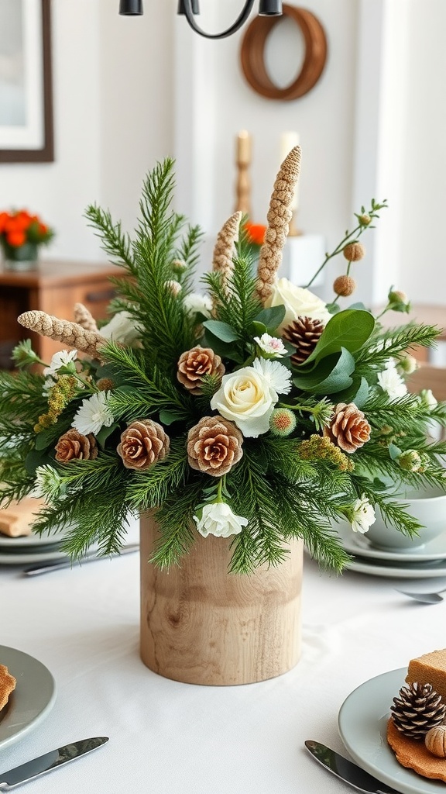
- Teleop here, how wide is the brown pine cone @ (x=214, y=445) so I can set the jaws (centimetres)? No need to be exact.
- Around 5cm.
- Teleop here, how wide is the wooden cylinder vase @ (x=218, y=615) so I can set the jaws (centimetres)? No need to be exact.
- Around 14cm.
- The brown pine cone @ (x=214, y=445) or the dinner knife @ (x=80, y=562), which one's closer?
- The brown pine cone.
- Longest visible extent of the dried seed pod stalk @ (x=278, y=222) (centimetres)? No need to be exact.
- Around 13cm.
